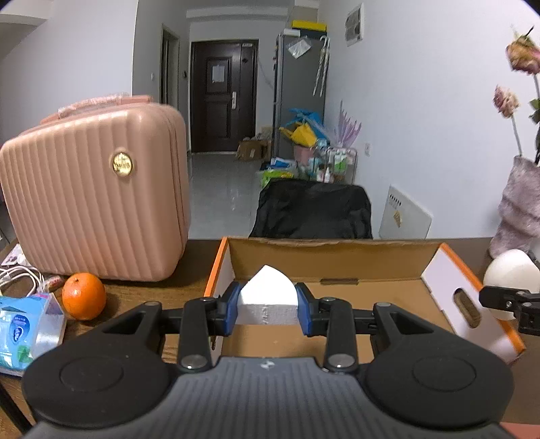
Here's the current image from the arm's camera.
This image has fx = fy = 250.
- lens-to-pink ribbed suitcase at (95, 203) distance (cm): 24.8
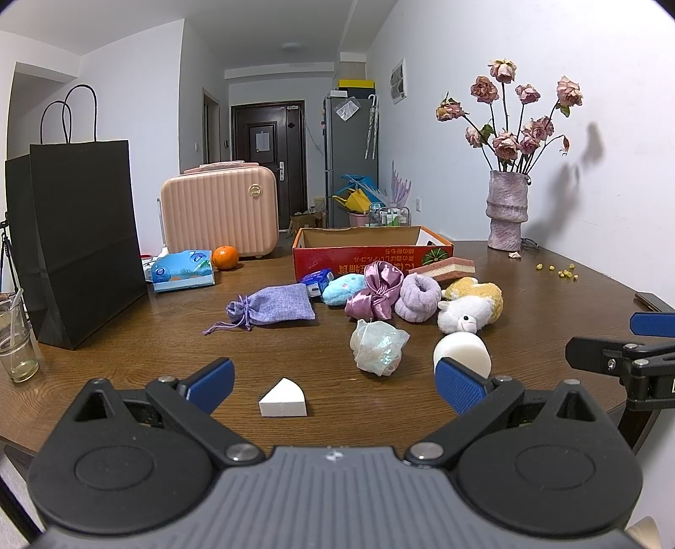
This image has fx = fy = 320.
- lens-to-wooden tabletop at (549, 304) distance (cm): 49.4
